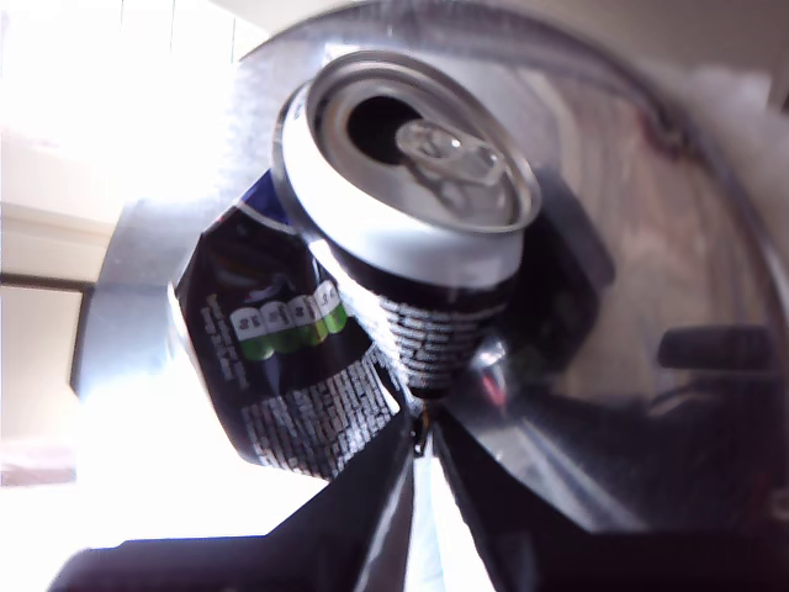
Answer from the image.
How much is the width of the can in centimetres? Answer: 6.0 centimetres
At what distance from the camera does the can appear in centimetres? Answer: 10.3 centimetres
